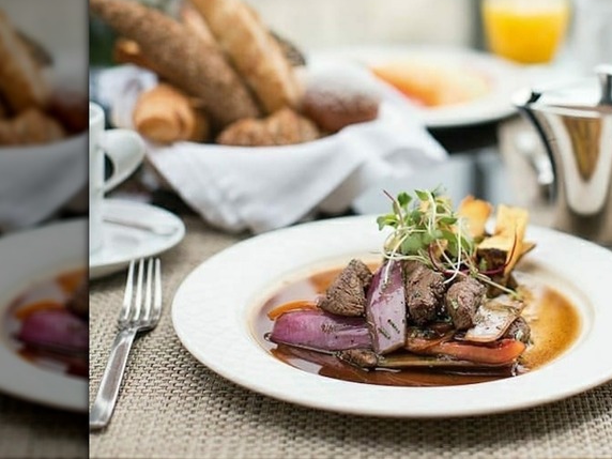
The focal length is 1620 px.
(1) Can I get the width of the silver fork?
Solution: 20 millimeters
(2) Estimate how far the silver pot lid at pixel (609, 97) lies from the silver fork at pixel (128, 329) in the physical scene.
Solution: 378 millimeters
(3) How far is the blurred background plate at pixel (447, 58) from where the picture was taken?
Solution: 1636 millimeters
